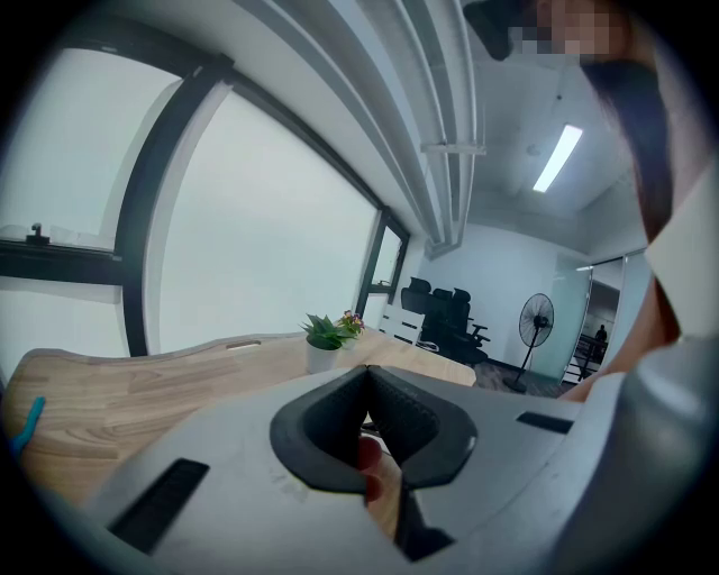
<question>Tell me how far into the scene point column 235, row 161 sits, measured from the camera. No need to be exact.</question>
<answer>~56 cm</answer>
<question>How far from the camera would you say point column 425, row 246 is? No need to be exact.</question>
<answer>~241 cm</answer>
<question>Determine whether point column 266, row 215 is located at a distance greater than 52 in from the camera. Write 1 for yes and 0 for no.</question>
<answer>0</answer>
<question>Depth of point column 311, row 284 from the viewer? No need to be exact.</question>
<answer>~121 cm</answer>
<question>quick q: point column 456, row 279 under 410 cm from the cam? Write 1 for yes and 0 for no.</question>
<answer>1</answer>
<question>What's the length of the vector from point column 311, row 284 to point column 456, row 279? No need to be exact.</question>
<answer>~270 cm</answer>
